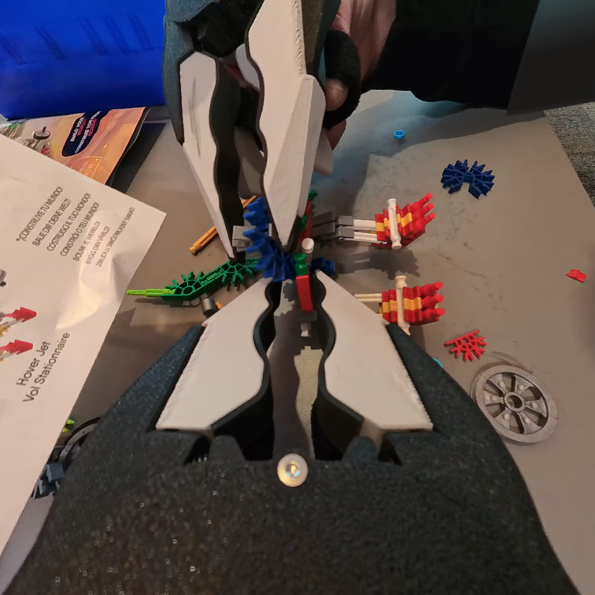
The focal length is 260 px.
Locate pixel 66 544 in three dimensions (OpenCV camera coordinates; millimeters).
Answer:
(-40, 42, 44)

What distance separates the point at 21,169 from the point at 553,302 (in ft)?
0.898

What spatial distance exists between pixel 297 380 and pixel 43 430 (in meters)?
0.113

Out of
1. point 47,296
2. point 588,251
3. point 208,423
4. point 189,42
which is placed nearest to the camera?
point 208,423

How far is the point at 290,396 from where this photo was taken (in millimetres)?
157

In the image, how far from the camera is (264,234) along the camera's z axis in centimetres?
11.3

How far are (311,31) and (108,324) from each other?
12.9cm

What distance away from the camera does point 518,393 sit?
0.465 feet

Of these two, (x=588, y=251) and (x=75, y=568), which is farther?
(x=588, y=251)

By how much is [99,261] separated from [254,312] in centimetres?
6.0

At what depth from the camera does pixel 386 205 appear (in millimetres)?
216

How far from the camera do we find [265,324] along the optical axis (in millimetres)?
99

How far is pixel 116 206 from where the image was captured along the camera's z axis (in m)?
0.108

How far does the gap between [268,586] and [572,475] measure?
17.1 centimetres

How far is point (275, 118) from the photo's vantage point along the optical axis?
0.347ft

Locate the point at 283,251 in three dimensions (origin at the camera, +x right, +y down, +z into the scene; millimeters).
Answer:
(-6, -20, 117)

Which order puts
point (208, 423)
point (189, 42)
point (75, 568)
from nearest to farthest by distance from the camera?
point (75, 568) < point (208, 423) < point (189, 42)

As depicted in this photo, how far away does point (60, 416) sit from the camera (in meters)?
0.079

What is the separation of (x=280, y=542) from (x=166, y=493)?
0.022 m

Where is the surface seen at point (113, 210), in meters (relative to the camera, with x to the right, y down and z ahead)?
(-0.074, -0.035, 0.107)

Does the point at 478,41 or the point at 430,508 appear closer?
the point at 430,508

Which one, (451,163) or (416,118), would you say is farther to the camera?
(416,118)

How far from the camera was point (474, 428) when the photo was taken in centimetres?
6.2
